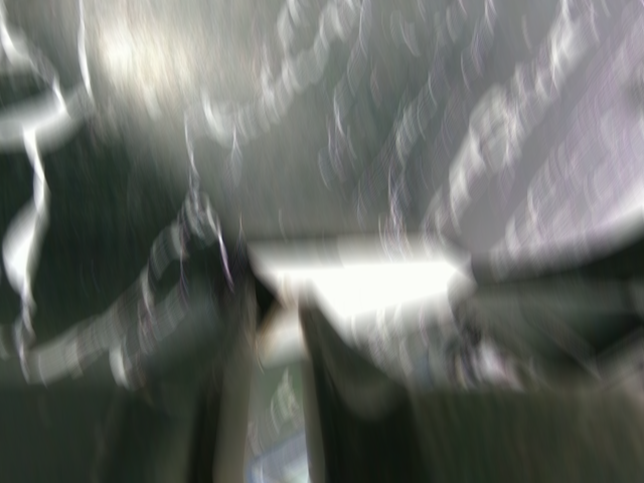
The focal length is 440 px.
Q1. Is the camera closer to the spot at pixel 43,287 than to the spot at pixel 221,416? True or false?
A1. False.

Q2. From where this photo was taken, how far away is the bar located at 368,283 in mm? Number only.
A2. 181

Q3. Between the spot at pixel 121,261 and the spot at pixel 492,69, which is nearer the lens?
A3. spot at pixel 121,261

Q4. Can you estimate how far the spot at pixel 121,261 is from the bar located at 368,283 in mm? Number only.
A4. 99

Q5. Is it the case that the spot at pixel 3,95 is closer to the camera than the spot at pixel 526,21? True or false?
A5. True.

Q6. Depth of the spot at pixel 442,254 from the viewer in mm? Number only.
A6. 253

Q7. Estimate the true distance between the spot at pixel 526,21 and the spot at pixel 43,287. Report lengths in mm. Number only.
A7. 197

